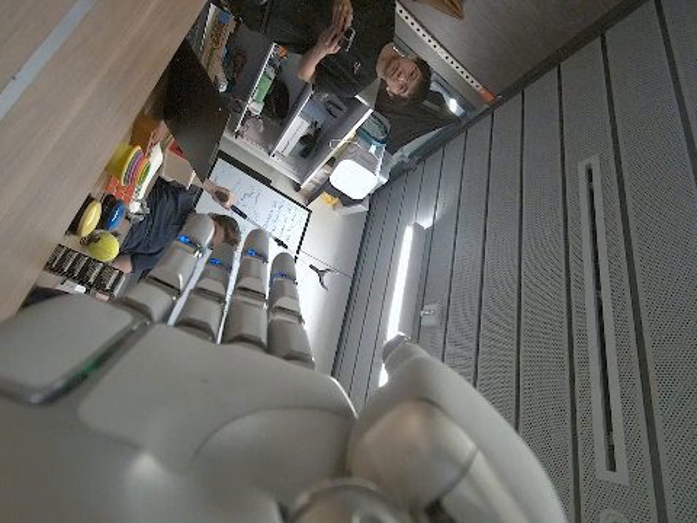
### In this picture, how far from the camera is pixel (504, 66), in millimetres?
2182

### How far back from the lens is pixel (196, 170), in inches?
36.1

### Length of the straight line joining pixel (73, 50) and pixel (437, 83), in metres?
2.433

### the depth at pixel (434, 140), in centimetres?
261.6

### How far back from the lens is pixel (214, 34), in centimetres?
168.6

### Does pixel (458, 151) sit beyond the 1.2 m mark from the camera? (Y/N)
Y.

